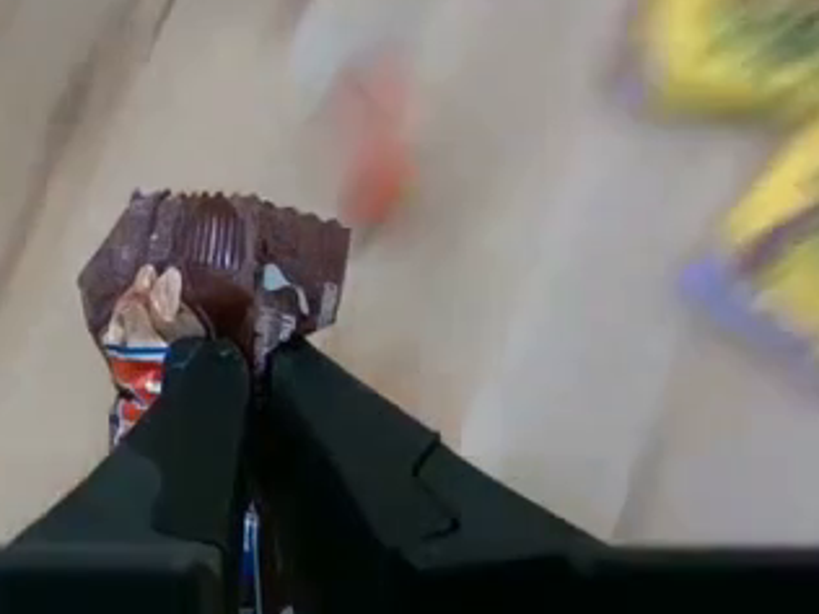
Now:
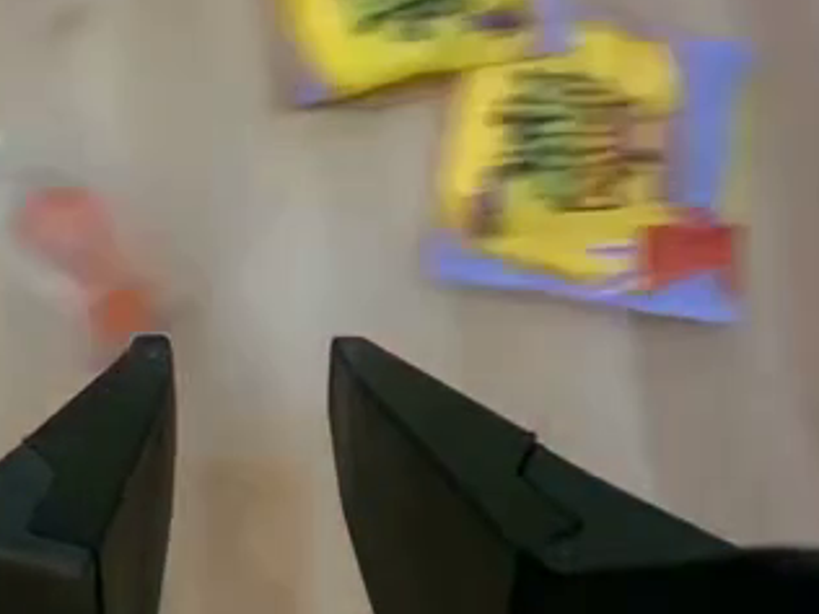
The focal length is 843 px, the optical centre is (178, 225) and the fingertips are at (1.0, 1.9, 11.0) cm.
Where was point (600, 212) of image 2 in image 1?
out of view
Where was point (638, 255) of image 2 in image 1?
out of view
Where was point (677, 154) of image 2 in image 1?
out of view
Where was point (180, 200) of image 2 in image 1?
[474, 126]
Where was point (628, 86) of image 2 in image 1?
out of view
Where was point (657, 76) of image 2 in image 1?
out of view
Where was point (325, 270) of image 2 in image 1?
[574, 249]
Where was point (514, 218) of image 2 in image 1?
[788, 278]
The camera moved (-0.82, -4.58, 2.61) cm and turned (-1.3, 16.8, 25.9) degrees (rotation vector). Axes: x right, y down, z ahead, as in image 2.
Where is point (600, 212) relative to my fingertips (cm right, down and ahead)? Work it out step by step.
Match in image 1: out of view, so can't triangulate
Depth by eye ≈ 21.9 cm
Right of the camera = (x - centre x) * depth / focal length = (600 - 178) * 21.9 / 843 = 11.0 cm
Down from the camera = (y - centre y) * depth / focal length = (212 - 225) * 21.9 / 843 = -0.3 cm
From the fingertips = (right, down, depth) - fingertips = (11.0, -0.3, 21.9) - (1.0, 1.9, 11.0) = (10.0, -2.2, 10.9) cm
Between the fingers? no
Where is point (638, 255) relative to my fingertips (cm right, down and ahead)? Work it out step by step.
Match in image 1: out of view, so can't triangulate
Depth by eye ≈ 22.1 cm
Right of the camera = (x - centre x) * depth / focal length = (638 - 178) * 22.1 / 843 = 12.1 cm
Down from the camera = (y - centre y) * depth / focal length = (255 - 225) * 22.1 / 843 = 0.8 cm
From the fingertips = (right, down, depth) - fingertips = (12.1, 0.8, 22.1) - (1.0, 1.9, 11.0) = (11.1, -1.1, 11.1) cm
Between the fingers? no
